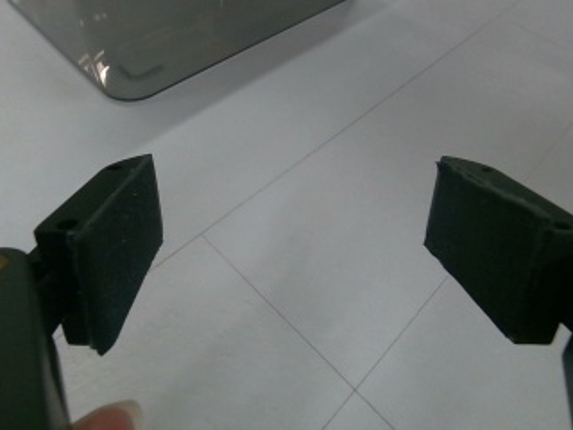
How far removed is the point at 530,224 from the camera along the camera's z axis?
7.9 centimetres

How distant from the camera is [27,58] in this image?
0.764 feet

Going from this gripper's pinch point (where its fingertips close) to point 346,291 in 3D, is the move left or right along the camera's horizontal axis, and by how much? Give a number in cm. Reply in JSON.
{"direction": "right", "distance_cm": 2.6}

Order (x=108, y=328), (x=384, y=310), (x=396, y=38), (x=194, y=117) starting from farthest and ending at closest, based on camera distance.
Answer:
(x=396, y=38)
(x=194, y=117)
(x=384, y=310)
(x=108, y=328)

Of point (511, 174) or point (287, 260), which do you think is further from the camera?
point (511, 174)

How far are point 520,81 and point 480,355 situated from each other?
205 millimetres

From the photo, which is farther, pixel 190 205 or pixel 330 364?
pixel 190 205

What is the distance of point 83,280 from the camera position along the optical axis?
7.4 cm

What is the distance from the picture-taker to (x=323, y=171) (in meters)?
0.209

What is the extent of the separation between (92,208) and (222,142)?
14.0 cm

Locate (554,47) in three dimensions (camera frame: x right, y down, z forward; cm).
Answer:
(20.4, -12.8, 30.5)

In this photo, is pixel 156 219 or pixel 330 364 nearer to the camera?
pixel 156 219

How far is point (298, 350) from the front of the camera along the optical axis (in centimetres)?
15.5

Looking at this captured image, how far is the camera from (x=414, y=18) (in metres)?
0.305

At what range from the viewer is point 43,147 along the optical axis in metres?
0.196

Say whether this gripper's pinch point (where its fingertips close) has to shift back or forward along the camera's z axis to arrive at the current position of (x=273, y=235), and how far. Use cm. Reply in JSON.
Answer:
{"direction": "forward", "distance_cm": 7.6}

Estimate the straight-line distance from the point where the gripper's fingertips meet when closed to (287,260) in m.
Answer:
0.073

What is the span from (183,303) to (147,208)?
71mm

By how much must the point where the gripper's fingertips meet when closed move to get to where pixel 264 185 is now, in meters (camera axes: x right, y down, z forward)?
(-0.011, -0.011, 0.091)

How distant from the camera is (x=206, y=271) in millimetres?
169

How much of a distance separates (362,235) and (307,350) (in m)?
0.063

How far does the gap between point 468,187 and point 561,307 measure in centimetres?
3.1

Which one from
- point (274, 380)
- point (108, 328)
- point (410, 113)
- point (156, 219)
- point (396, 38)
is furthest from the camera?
point (396, 38)

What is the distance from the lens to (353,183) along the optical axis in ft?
0.679

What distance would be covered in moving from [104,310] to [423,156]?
0.193 meters

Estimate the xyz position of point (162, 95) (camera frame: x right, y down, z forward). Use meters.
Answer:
(-0.074, -0.070, 0.227)

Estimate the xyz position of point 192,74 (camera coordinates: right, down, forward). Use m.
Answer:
(-0.059, -0.088, 0.240)
